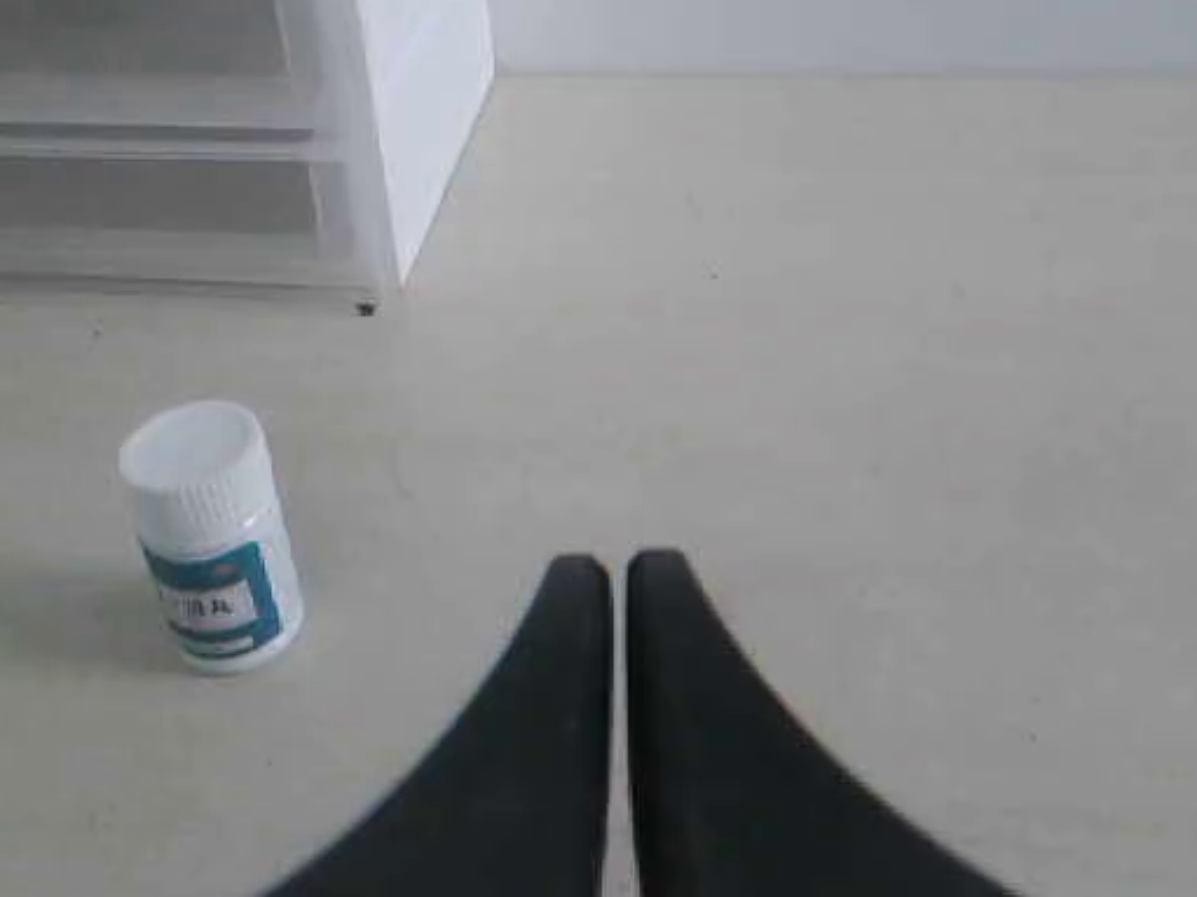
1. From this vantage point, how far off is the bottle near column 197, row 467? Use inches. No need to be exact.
12
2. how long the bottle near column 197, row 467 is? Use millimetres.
80
